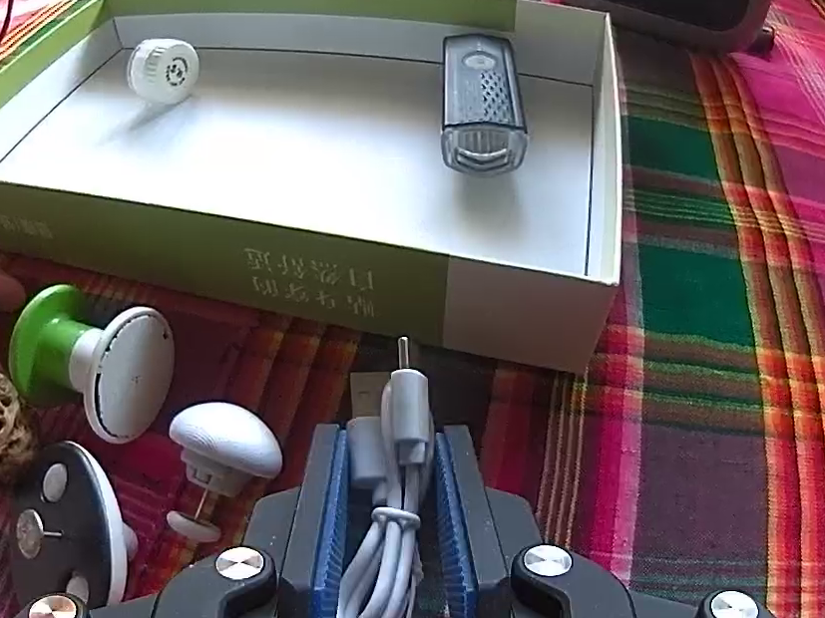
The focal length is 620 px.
Would the centre of the photo get closer to the white round cap @ 164,70 if the white round cap @ 164,70 were nudged slightly rightward? Answer in JSON.

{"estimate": "yes"}

If this image were shown on a transparent display and viewed from its front, is the dark bike light @ 482,115 to the left or right of the green-and-white knob @ 89,354? Answer in JSON.

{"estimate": "right"}

After a left-right flip of the image, is the dark bike light @ 482,115 to the right or left of the green-and-white knob @ 89,354? Answer in JSON.

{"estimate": "left"}

In a camera coordinate system whose z axis points into the scene, would the white mushroom knob @ 225,444 sit at a higher z than the dark bike light @ 482,115? Answer in JSON.

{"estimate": "no"}

Would the white mushroom knob @ 225,444 have a smaller row number than the dark bike light @ 482,115 in an image array where row 0 is the top? Answer in JSON.

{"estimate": "no"}

